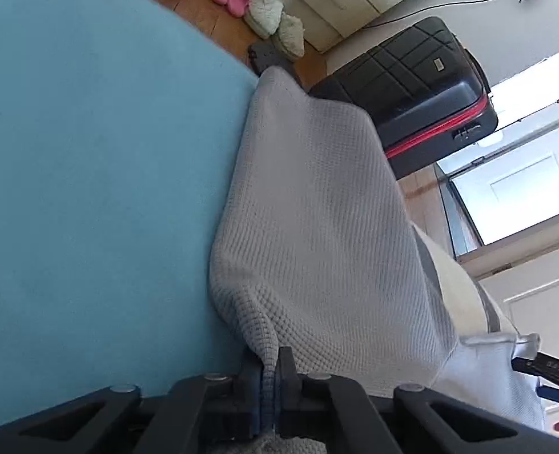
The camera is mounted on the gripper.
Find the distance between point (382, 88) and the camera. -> 38.5 inches
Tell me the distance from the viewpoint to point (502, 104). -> 40.0 inches
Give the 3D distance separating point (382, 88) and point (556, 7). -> 25.5 inches
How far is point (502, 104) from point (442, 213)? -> 46.5 inches
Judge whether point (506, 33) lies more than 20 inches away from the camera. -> Yep
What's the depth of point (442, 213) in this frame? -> 84.2 inches
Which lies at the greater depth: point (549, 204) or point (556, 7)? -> Point (549, 204)
